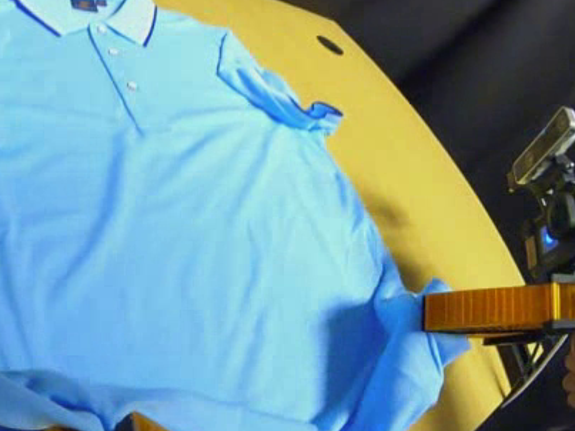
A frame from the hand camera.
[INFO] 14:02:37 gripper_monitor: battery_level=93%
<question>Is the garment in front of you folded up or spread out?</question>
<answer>It is mostly spread out, with its lower edge bunched up.</answer>
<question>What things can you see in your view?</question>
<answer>I can see a light blue polo shirt, a yellow table, orange gripper fingers, part of a robotic device and a dark backdrop.</answer>
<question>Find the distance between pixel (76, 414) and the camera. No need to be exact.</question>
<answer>approximately 12 cm</answer>
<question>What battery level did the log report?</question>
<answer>93%</answer>
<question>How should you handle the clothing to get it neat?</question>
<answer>Grip the hem gently and smooth out wrinkles.</answer>
